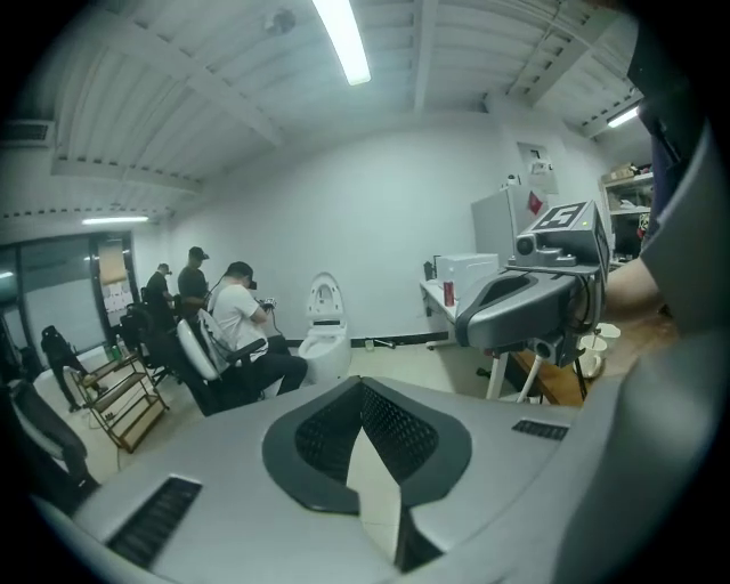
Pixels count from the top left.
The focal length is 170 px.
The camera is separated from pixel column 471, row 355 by 1.48 meters.
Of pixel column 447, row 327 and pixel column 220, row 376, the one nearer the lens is pixel column 220, row 376.
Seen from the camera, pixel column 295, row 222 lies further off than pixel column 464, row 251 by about 0.30 meters.
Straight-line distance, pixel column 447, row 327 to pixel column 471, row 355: 0.40 meters.
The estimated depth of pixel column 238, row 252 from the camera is 2.14 meters.
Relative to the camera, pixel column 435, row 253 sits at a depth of 1.68 meters.
